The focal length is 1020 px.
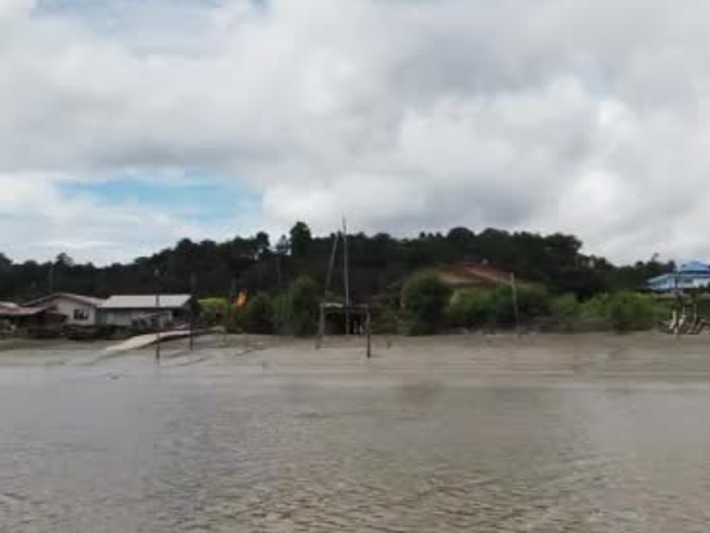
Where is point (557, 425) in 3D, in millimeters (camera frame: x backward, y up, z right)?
(-21856, -3431, 4376)

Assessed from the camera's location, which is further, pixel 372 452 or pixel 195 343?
pixel 195 343

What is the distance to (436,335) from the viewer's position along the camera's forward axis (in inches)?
2278

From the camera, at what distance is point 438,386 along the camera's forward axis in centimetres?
3321

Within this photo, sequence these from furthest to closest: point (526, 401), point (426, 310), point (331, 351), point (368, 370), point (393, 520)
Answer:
1. point (426, 310)
2. point (331, 351)
3. point (368, 370)
4. point (526, 401)
5. point (393, 520)

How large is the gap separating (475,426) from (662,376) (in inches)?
611

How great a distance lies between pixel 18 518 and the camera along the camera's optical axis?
43.5 feet

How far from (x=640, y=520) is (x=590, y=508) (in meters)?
0.85

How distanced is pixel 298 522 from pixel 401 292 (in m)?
52.1

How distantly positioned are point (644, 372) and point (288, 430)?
1915 cm

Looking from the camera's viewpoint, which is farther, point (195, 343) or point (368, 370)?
point (195, 343)

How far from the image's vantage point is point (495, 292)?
60.4 metres

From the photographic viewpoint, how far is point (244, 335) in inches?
2406

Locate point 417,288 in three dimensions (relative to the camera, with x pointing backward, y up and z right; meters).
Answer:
(-59.59, -1.32, 3.66)

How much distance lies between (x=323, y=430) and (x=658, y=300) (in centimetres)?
5757

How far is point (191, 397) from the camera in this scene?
3054 cm

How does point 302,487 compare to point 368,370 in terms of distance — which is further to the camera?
point 368,370

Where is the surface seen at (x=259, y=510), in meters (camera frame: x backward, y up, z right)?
(-13.30, -3.16, -1.23)

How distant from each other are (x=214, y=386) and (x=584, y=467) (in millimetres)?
21037

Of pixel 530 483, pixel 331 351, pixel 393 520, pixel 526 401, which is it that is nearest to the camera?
pixel 393 520

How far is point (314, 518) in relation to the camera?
12685 millimetres

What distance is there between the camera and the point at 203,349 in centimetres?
5359

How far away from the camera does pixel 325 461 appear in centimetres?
1725
